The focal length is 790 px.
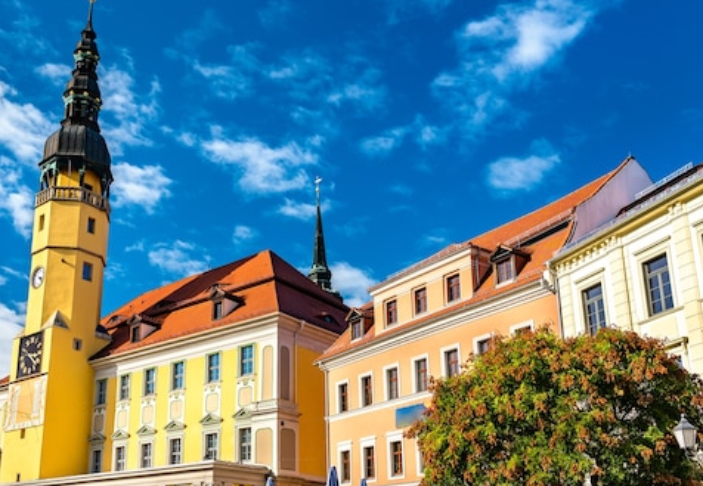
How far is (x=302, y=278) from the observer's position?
49.1m

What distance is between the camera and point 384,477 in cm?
3343

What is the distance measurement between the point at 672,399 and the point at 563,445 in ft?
9.02

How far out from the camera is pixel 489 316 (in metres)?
30.2

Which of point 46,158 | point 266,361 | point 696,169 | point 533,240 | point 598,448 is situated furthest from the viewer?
point 46,158

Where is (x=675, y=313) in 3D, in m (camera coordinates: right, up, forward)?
(8.67, -1.91, 21.74)

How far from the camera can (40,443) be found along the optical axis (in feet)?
151

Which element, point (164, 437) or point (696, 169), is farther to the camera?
point (164, 437)

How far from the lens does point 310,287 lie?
48275 mm

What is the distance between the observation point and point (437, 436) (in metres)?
19.2

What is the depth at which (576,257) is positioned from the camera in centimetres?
2652

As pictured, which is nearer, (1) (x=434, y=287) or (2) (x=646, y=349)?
(2) (x=646, y=349)

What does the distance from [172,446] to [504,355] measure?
30056mm

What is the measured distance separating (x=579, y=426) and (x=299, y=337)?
89.1 ft

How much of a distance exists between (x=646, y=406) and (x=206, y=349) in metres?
30.9

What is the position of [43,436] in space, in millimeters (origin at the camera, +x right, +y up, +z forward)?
(-18402, -11563, 46203)

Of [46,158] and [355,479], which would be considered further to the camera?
[46,158]

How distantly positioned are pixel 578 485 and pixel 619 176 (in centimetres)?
1741

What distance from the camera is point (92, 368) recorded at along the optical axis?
5018 cm

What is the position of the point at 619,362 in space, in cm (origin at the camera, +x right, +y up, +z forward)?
(596, -268, 1796)

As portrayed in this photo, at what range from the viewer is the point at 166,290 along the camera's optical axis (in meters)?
55.1

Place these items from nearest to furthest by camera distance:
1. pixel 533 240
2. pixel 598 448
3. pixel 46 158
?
1. pixel 598 448
2. pixel 533 240
3. pixel 46 158

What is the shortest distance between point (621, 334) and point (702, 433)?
2.65 m
